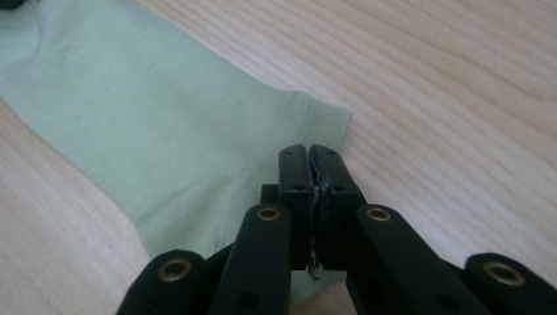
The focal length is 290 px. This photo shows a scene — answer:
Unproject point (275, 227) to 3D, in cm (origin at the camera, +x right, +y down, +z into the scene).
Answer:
(0.0, 1.7, 6.8)

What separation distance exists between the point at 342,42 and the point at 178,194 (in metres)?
0.105

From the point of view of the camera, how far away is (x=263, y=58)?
0.136 metres

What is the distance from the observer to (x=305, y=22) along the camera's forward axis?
143 millimetres

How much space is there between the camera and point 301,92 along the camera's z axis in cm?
13.0

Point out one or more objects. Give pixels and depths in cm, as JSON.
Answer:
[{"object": "flat sock", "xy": [150, 125], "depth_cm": 10.8}]

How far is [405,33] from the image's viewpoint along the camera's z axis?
14.3cm

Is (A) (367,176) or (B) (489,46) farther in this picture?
(B) (489,46)

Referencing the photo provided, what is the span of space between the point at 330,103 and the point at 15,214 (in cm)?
13.6

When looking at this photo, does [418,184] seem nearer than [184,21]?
Yes

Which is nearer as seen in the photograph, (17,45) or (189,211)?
(189,211)

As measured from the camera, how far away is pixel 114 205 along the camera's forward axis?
0.111 meters

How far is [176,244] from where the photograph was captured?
0.090 meters

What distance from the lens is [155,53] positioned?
0.435 ft

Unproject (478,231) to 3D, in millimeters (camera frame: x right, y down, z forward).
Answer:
(80, 29, 112)

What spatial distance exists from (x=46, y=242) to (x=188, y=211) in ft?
0.203

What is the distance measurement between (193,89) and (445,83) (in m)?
0.117

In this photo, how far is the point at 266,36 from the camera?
141mm
